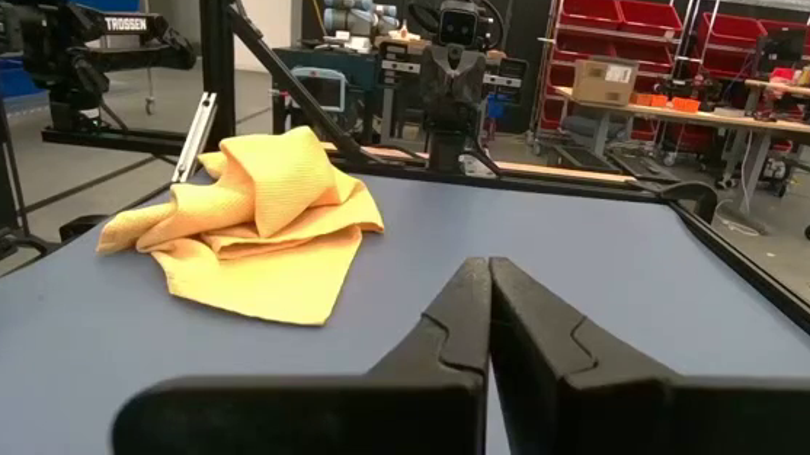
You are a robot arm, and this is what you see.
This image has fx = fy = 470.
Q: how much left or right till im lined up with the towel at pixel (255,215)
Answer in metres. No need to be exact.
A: left 0.20 m
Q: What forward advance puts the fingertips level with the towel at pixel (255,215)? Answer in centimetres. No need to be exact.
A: 33 cm
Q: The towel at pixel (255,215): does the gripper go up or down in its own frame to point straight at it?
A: down
